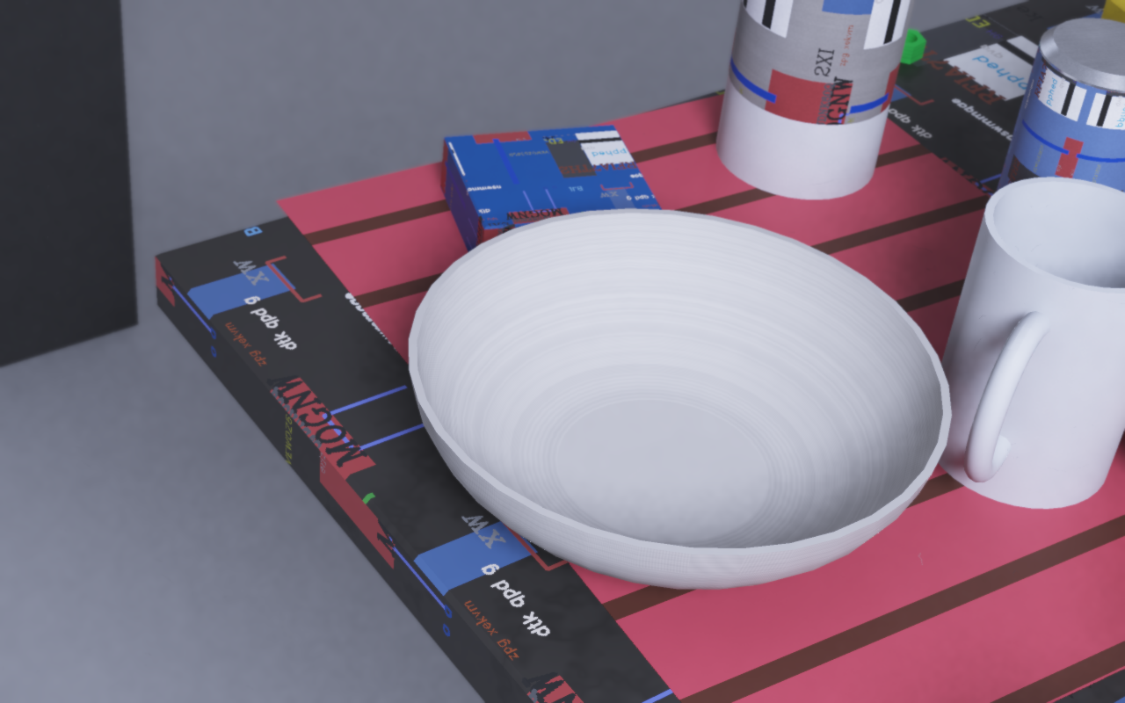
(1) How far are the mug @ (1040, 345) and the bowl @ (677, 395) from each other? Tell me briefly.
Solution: I get 0.143 m.
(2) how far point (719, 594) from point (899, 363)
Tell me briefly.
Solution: They're about 0.117 m apart.
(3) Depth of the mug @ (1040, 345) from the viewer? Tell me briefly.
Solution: Maybe 0.661 m.
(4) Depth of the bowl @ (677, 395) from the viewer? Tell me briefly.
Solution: About 0.729 m from the camera.
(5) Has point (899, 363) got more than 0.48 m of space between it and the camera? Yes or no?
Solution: Yes.
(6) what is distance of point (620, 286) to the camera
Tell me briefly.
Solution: Close to 0.743 m.
